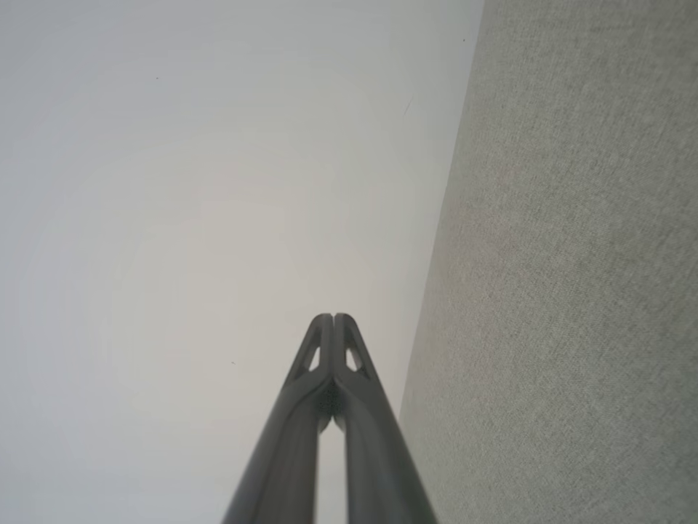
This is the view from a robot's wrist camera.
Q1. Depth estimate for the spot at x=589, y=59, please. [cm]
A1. 16.9 centimeters

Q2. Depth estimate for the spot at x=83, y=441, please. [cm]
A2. 69.9 centimeters

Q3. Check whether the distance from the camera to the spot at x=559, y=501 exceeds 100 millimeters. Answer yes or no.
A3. yes

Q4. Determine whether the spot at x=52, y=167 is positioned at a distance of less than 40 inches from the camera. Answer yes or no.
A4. yes

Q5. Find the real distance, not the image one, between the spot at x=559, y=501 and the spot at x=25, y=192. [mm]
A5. 669 millimeters

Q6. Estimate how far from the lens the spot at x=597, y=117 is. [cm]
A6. 16.4 centimeters

